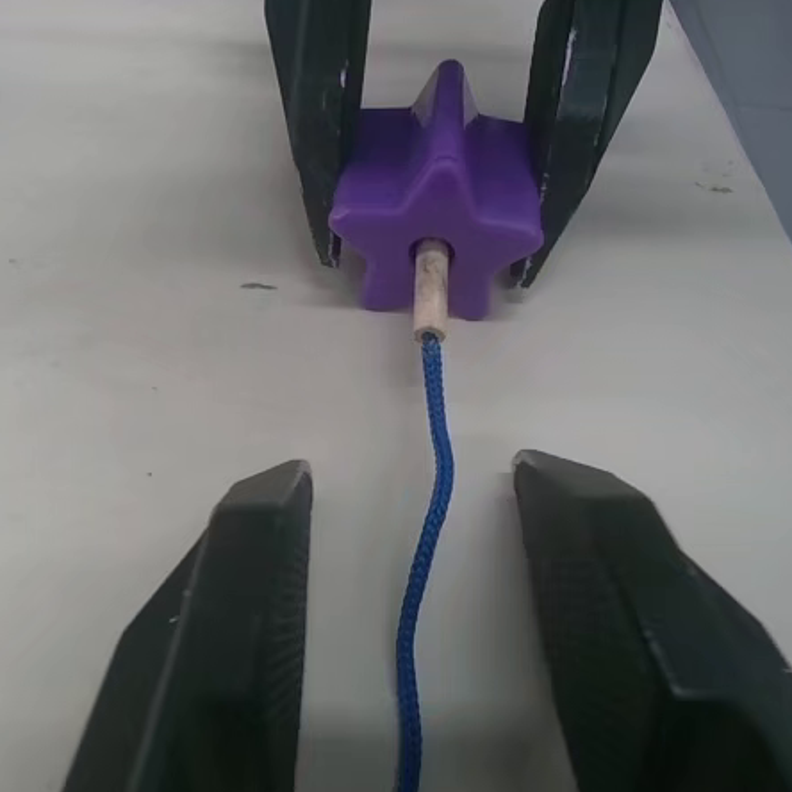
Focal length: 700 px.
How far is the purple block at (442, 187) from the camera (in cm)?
11.3
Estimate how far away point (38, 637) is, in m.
0.092
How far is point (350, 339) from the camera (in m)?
0.121
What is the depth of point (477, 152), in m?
0.116
